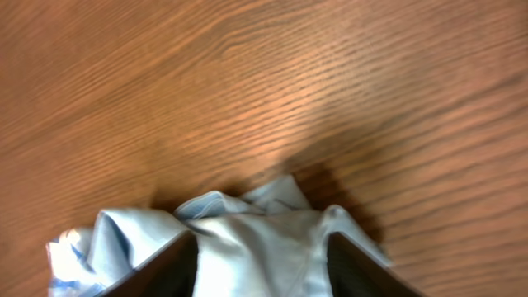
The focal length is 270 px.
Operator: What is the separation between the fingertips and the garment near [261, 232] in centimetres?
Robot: It's 7.5 cm.
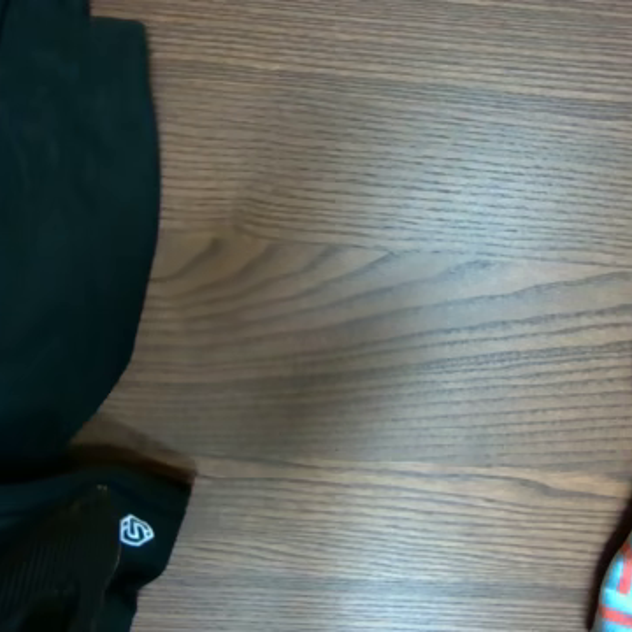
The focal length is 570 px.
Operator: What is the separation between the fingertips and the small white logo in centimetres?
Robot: It's 26.8 cm.
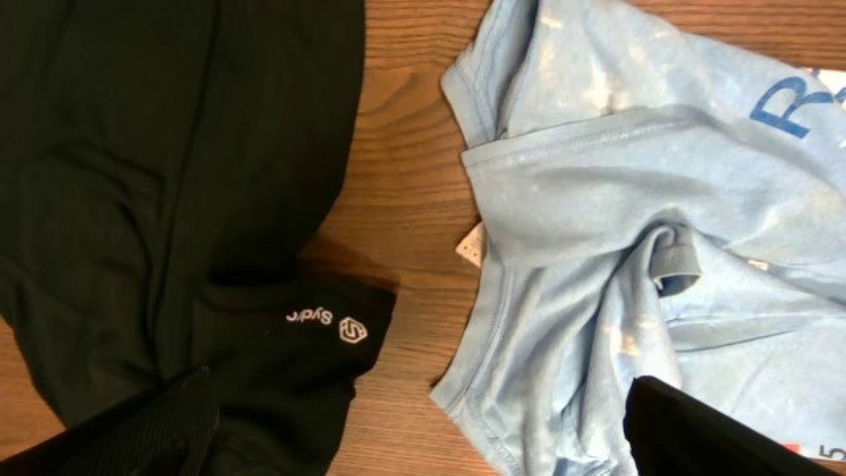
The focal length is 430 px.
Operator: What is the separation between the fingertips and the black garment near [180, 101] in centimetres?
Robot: It's 25.1 cm.
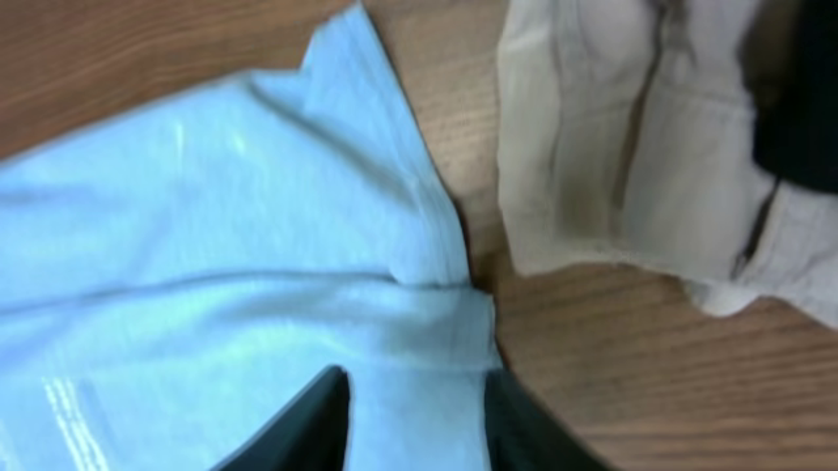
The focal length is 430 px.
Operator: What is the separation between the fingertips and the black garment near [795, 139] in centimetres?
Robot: It's 9.0 cm.
